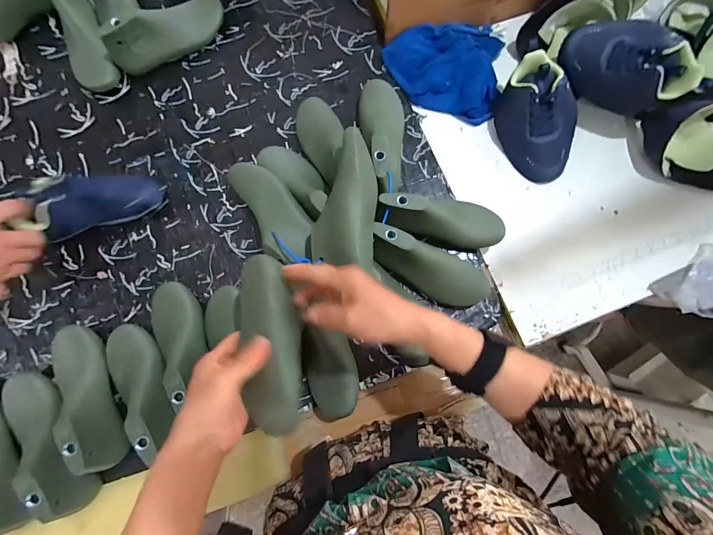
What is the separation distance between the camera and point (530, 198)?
0.553 meters

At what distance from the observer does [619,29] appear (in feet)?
1.689

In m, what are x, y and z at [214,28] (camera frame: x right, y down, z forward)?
(-0.236, -0.398, 0.599)

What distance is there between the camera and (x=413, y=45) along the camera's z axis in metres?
0.584

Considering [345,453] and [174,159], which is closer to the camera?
[345,453]

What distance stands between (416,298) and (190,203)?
37.4 centimetres

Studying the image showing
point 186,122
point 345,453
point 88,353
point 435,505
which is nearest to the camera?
point 435,505

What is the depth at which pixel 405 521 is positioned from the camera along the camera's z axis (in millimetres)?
219

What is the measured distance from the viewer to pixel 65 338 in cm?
47.7

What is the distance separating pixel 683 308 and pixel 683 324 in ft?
0.686

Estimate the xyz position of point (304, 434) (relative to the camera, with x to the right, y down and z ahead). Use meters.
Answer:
(-0.072, 0.235, 0.493)

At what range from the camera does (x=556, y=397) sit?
0.946ft

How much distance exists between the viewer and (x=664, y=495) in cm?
21.0

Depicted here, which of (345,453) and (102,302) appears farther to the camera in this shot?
(102,302)

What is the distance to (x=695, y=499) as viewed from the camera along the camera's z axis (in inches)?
7.86

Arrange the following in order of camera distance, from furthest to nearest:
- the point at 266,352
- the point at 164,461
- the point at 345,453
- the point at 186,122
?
the point at 186,122 → the point at 345,453 → the point at 266,352 → the point at 164,461

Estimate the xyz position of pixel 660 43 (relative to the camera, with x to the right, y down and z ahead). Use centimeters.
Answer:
(43.7, -32.1, 49.5)

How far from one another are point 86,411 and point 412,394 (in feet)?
1.357

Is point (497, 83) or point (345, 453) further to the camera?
point (497, 83)

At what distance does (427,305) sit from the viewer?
507 millimetres

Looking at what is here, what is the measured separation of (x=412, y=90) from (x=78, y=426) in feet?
2.163

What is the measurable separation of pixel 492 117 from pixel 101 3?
677 mm

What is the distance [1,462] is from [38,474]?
0.248 ft
